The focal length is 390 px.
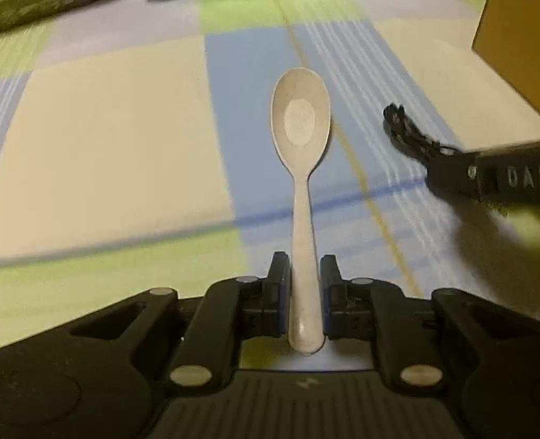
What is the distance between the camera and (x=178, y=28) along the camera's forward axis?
0.932 ft

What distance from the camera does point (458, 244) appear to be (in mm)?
184

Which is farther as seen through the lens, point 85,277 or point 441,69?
point 441,69

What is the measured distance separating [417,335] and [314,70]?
0.723 feet

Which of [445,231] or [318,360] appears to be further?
[445,231]

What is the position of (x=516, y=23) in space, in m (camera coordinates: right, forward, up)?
(0.184, 0.227, 0.143)

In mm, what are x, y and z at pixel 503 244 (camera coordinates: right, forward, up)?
(123, 183, -17)

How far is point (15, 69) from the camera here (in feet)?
0.843

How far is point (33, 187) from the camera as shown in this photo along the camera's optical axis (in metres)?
0.196

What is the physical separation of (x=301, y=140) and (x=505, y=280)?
0.441ft

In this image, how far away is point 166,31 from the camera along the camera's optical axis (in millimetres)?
282

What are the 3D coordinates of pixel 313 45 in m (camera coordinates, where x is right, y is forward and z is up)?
(0.031, 0.274, 0.130)

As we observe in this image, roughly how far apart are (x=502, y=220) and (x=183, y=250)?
0.553ft

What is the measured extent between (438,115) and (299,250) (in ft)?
0.472

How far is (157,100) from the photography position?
9.31 inches

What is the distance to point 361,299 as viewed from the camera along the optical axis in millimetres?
111

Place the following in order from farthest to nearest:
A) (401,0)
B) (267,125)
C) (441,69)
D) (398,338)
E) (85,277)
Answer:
(401,0) → (441,69) → (267,125) → (85,277) → (398,338)

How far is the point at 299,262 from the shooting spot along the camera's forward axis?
0.162m

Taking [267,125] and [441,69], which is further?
[441,69]

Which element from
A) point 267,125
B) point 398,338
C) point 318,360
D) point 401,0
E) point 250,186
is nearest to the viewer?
point 398,338

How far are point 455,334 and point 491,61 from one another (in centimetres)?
28.2

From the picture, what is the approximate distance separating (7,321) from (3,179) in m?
0.090

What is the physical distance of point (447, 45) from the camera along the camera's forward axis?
28.7 centimetres
